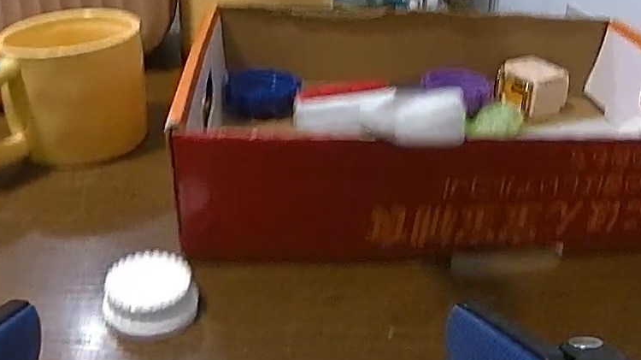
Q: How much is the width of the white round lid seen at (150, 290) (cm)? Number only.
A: 3.9
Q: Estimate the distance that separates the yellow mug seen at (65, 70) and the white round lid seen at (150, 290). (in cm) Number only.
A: 16.2
